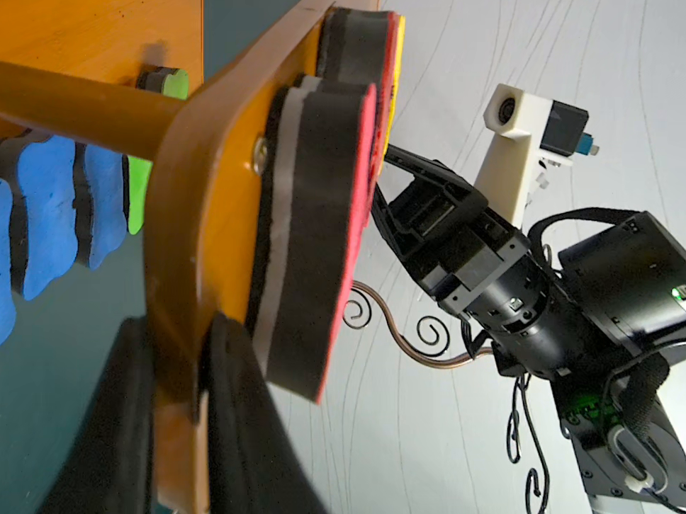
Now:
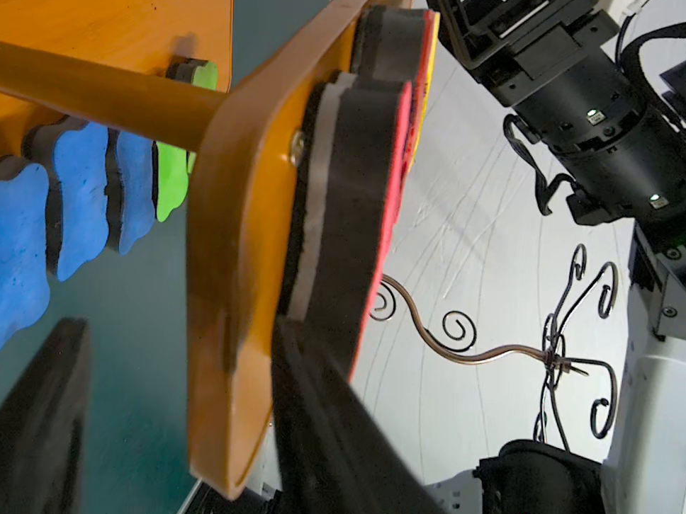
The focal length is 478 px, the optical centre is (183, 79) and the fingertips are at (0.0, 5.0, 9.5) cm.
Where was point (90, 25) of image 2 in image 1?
[54, 34]
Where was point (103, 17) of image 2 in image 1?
[67, 25]
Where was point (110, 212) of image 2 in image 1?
[79, 226]
